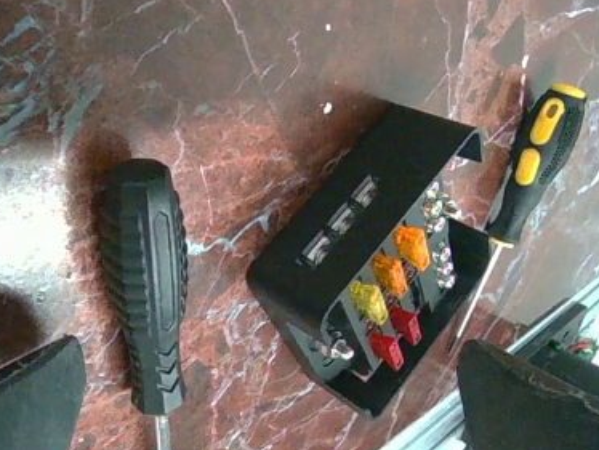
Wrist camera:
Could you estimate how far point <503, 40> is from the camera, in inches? About 10.7 inches
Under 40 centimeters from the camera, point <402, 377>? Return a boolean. True
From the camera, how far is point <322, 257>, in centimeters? About 19.2 centimeters
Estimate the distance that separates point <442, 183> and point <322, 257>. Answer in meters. About 0.108 meters
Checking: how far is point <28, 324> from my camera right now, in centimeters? About 14.4 centimeters
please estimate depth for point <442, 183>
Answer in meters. About 0.280 meters
